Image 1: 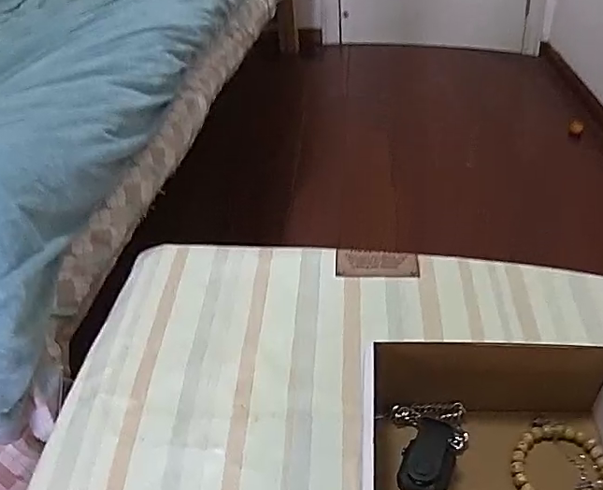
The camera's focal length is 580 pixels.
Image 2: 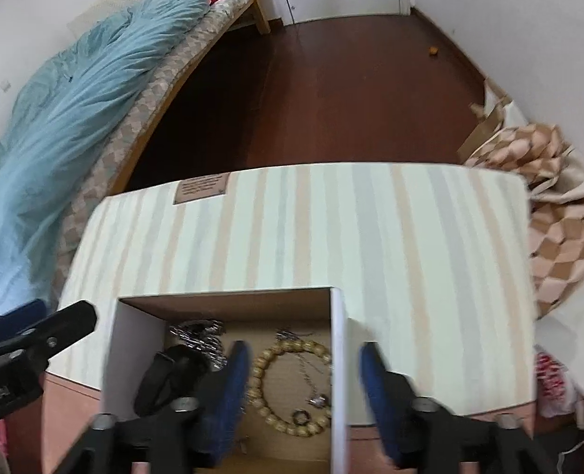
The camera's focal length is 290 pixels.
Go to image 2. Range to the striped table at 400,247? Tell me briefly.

23.8 centimetres or so.

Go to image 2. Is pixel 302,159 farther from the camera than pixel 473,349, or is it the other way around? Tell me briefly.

I'd go with pixel 302,159.

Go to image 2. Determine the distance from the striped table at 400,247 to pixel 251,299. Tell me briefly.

It's about 13.5 centimetres.

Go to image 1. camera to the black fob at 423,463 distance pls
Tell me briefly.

About 29.5 centimetres.

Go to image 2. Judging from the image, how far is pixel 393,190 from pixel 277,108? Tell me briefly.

It comes to 102.8 centimetres.

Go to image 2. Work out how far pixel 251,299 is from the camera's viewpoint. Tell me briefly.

Approximately 18.4 centimetres.

